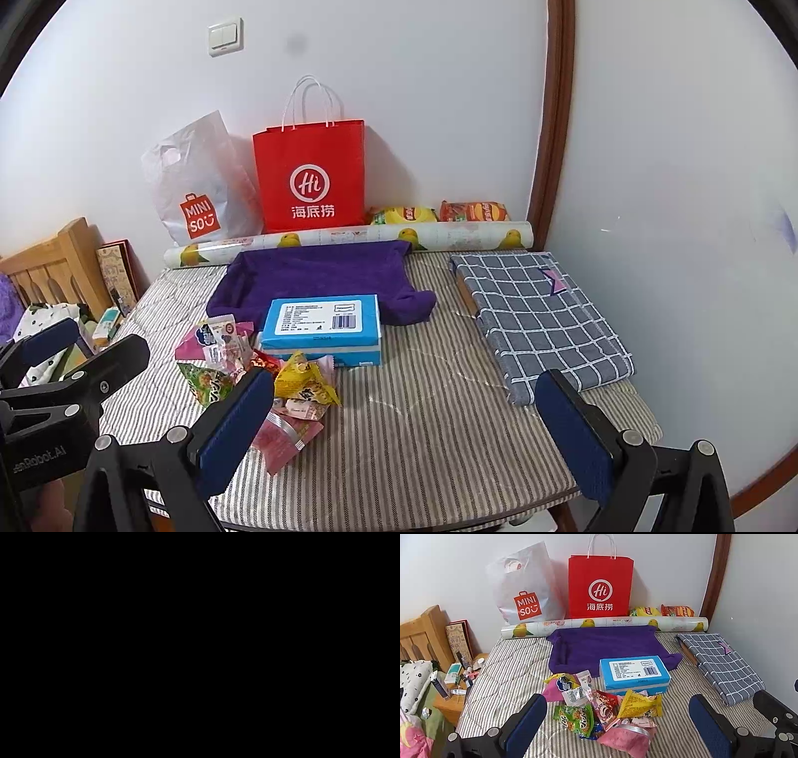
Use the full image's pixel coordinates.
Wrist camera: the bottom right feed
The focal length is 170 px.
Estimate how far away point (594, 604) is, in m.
0.61
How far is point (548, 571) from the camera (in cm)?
50.5
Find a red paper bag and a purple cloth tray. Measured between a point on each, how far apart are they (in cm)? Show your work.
Red paper bag: at (600, 587), depth ≈ 57.7 cm
Purple cloth tray: at (605, 648), depth ≈ 54.8 cm
Offset in the image plane ≈ 21.7 cm
Depth offset = 57.7 - 54.8 = 2.9 cm
Distance = √(offset in the image plane² + depth offset²) = √(21.7² + 2.9²) = 21.9 cm
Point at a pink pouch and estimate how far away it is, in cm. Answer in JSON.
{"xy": [627, 742], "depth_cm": 26.0}
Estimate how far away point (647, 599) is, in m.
0.77
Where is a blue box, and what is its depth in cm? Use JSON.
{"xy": [635, 676], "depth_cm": 37.5}
